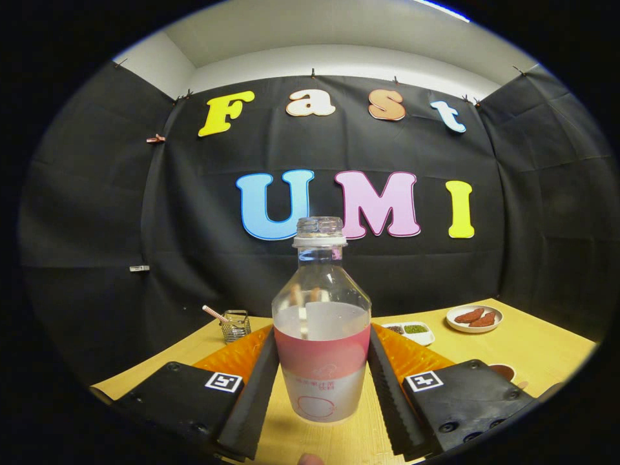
Measure the straight-line distance from the point at [196, 113] to the bottle @ [321, 336]. In inches, please.
Roughly 51.6 inches in a straight line.

How much distance separates the camera from the point at [309, 340]? In inches, please.
Around 3.9 inches.

